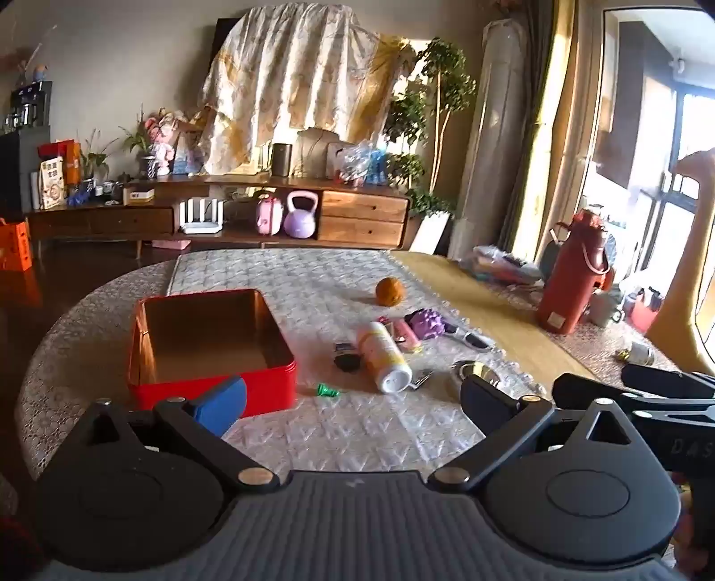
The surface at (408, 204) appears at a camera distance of 75.2 inches.
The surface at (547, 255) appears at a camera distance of 32.4 inches.
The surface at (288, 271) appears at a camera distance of 27.3 inches.
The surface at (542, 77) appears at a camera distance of 55.2 inches.
